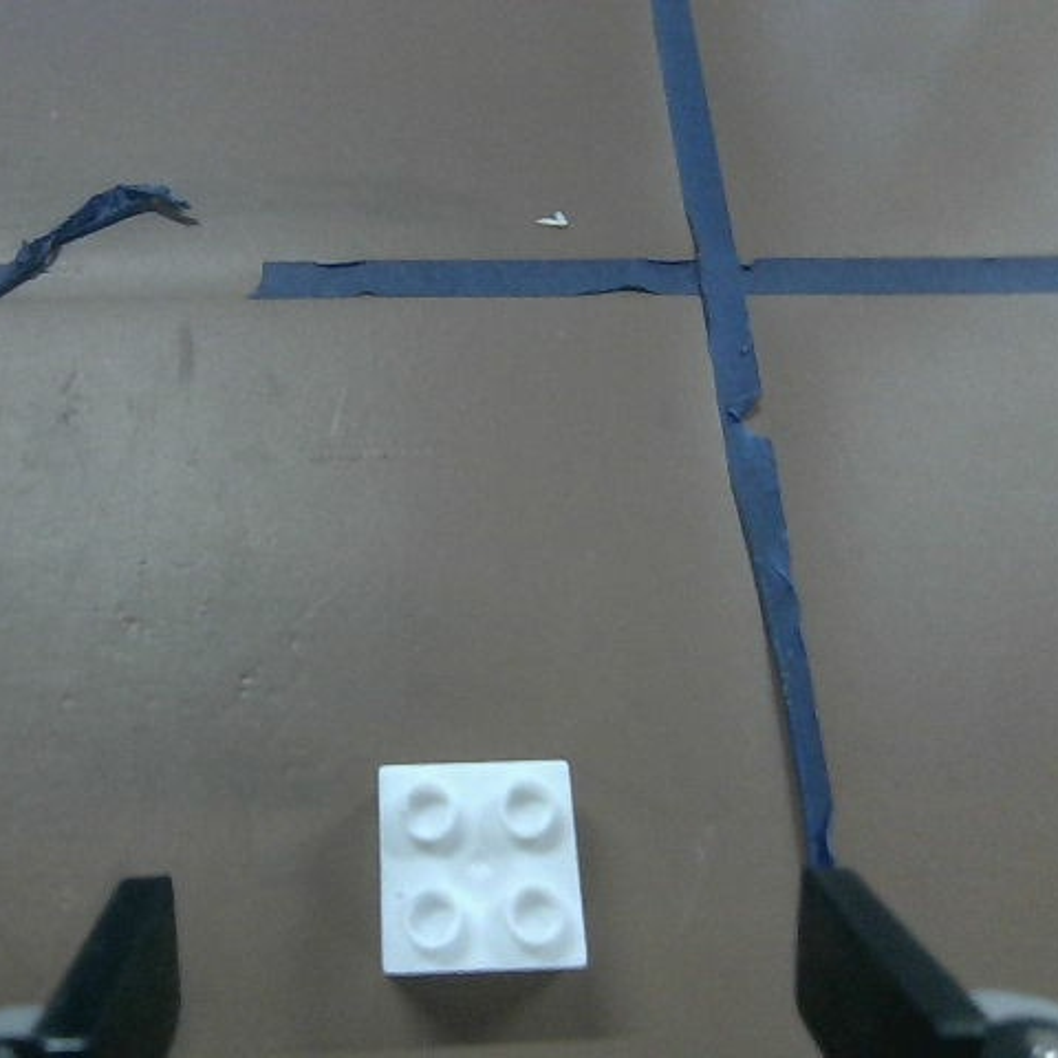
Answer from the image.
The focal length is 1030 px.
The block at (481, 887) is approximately 3.1 centimetres in width.
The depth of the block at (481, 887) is 16.0 centimetres.
